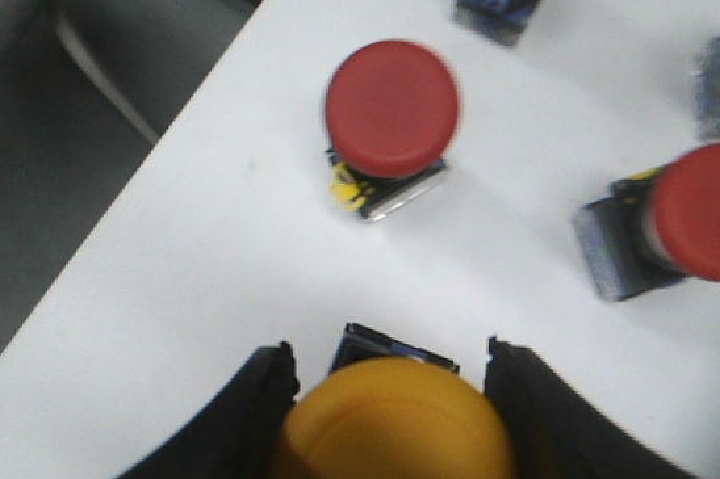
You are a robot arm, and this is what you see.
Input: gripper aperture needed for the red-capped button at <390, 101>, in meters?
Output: 0.035 meters.
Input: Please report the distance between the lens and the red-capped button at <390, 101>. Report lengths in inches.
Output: 6.8 inches.
